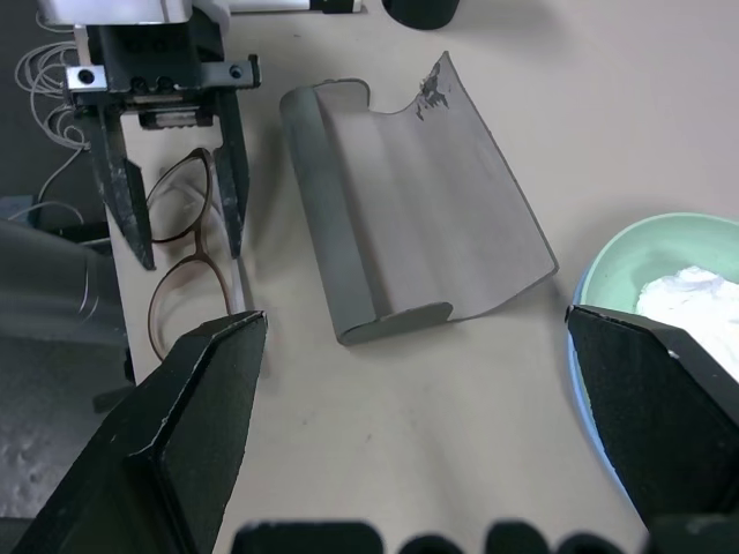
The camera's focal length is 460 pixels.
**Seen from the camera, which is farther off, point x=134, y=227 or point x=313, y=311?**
point x=313, y=311

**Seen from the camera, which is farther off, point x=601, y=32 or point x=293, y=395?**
point x=601, y=32

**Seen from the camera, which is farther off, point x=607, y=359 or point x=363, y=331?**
point x=363, y=331

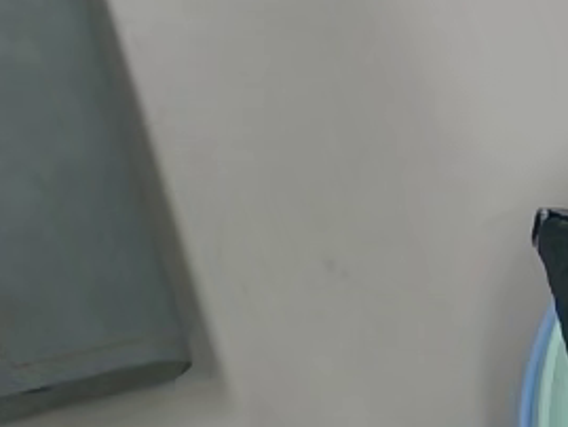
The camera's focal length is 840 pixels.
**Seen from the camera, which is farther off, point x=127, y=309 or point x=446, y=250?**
point x=446, y=250

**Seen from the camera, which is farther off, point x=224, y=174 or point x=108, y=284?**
point x=224, y=174

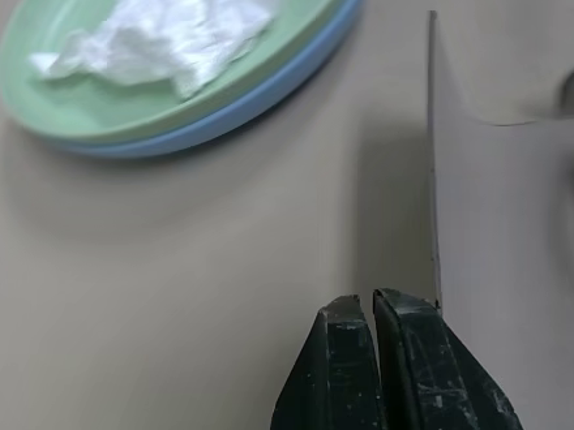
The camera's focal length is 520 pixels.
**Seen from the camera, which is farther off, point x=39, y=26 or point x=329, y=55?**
point x=39, y=26

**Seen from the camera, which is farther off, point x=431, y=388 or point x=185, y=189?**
point x=185, y=189

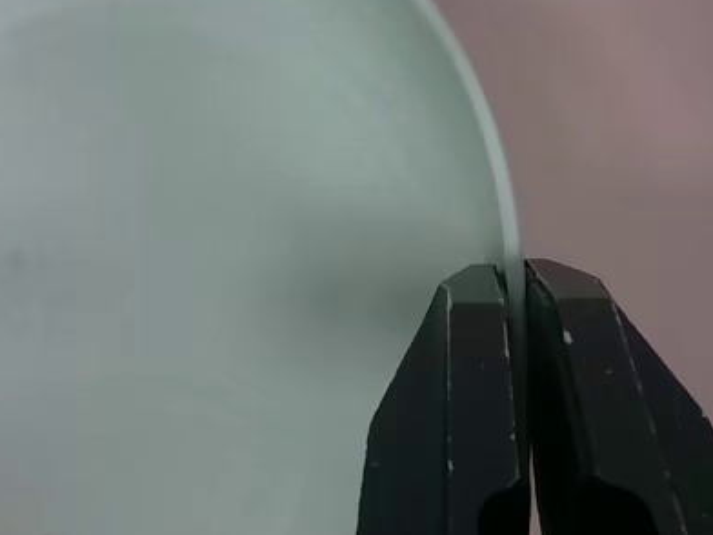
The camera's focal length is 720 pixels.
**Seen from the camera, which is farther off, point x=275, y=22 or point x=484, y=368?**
point x=275, y=22

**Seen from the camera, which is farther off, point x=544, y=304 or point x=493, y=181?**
point x=493, y=181

